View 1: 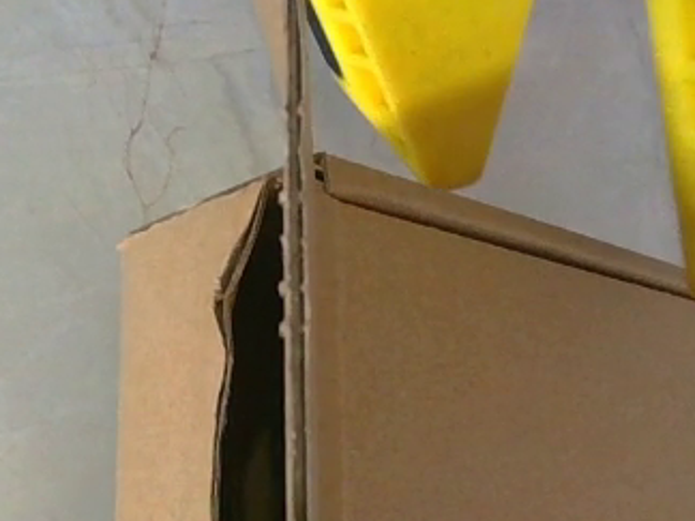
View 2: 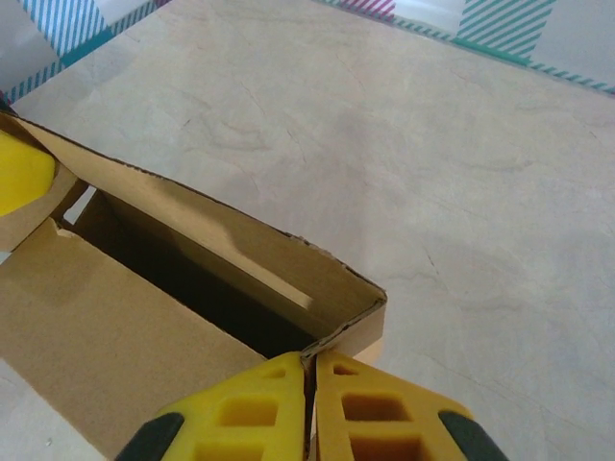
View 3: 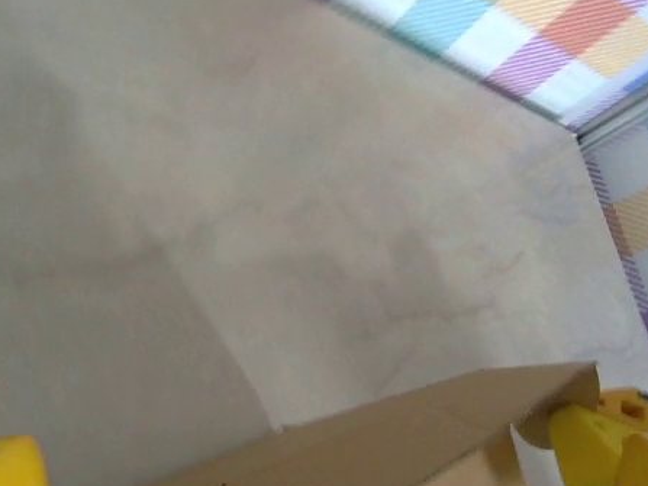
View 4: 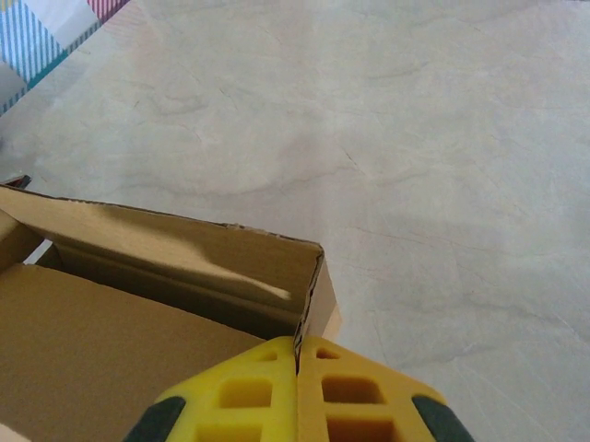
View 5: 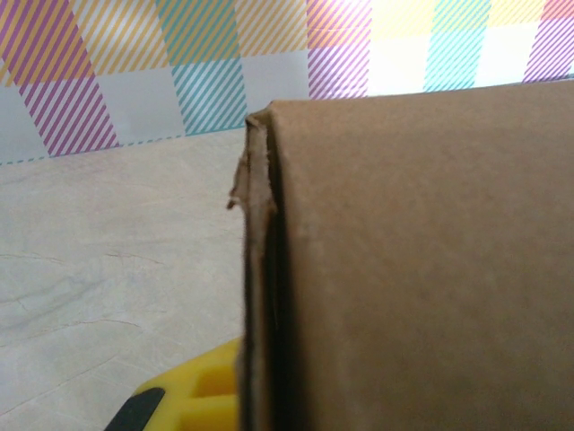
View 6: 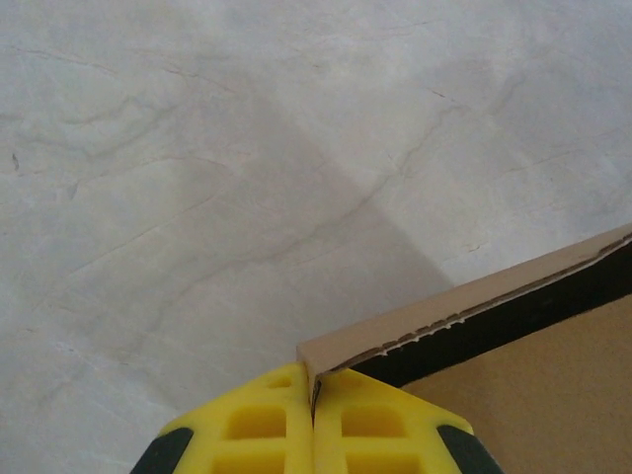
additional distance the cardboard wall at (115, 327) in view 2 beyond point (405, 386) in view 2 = 6 centimeters
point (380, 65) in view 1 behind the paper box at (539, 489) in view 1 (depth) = 5 centimeters
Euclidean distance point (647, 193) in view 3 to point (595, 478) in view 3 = 75 centimeters
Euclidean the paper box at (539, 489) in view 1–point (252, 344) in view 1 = 6 centimeters
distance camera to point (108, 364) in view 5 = 20 centimeters
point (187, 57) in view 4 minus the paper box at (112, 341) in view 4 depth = 36 centimeters
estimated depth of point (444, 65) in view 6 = 29 centimeters
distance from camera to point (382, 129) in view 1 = 20 centimeters
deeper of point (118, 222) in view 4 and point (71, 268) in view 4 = point (71, 268) in view 4
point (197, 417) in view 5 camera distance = 6 centimeters
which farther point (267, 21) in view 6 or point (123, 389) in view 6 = point (267, 21) in view 6
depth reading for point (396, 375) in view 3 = 43 centimeters
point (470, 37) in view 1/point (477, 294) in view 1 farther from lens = point (470, 37) in view 1
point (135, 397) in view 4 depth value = 11 centimeters
